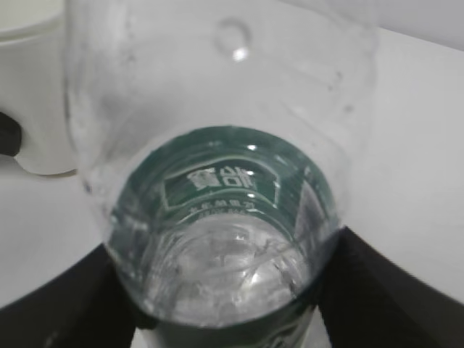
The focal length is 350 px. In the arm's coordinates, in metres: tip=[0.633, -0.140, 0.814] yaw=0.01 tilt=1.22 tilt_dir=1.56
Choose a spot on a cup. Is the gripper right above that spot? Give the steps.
Cup: pixel (36, 86)
Spot straight below the gripper: (223, 299)
Gap right in the picture ≈ -0.089 m
Gap up in the picture ≈ 0.077 m
Picture right, in the arm's axes = (cos(yaw), sin(yaw)) = (cos(0.01), sin(0.01)) = (1.000, 0.010)
Picture up, in the arm's axes = (-sin(yaw), cos(yaw)) = (-0.010, 1.000)
Move = gap right · picture right + gap up · picture up = -0.089 · (1.000, 0.010) + 0.077 · (-0.010, 1.000) = (-0.090, 0.076) m
New position = tip + move = (0.633, -0.140) + (-0.090, 0.076) = (0.543, -0.064) m
Length of the move = √((-0.090)² + 0.076²) = 0.118 m
Lined up (within 0.02 m)? 0.118 ≥ 0.02, so no
